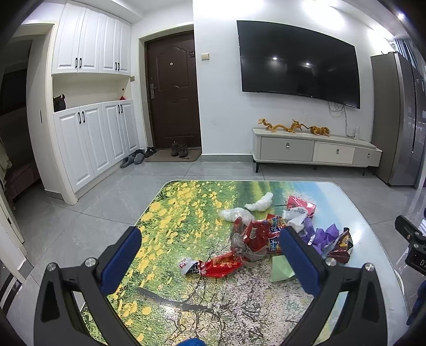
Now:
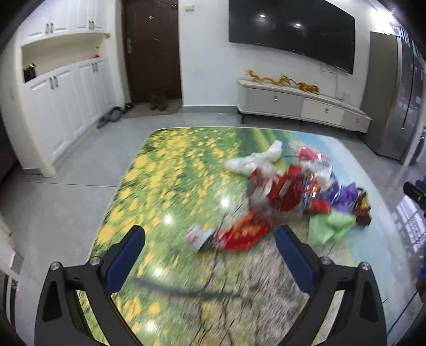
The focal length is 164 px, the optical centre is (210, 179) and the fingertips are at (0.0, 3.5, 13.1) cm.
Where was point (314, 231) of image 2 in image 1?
[278, 267]
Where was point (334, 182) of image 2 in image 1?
[310, 226]
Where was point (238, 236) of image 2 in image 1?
[216, 266]
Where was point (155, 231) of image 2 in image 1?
[158, 258]
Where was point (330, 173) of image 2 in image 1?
[303, 219]
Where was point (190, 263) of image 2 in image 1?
[179, 283]
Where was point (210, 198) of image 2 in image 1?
[203, 239]
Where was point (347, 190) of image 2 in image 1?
[324, 233]
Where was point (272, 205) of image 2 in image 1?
[247, 246]
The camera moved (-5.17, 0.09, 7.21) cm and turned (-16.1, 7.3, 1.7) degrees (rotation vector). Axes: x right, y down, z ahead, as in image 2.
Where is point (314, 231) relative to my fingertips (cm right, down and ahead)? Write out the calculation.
Same point in image 1: (278, 267)
Lens distortion: too large to triangulate
Depth by eye ≈ 17.2 cm
Right of the camera ≈ 13.3 cm
Down from the camera ≈ 6.6 cm
Offset = (right, down, depth) - fingertips = (13.3, 6.6, 17.2) - (0.0, 3.5, 13.1) = (13.3, 3.1, 4.1) cm
Would closing now pinch that exact spot? no
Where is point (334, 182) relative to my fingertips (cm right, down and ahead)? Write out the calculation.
Same point in image 1: (310, 226)
Lens distortion: too large to triangulate
Depth by eye ≈ 19.6 cm
Right of the camera ≈ 18.8 cm
Down from the camera ≈ 0.5 cm
Offset = (right, down, depth) - fingertips = (18.8, 0.5, 19.6) - (0.0, 3.5, 13.1) = (18.8, -3.0, 6.5) cm
Would closing now pinch that exact spot? no
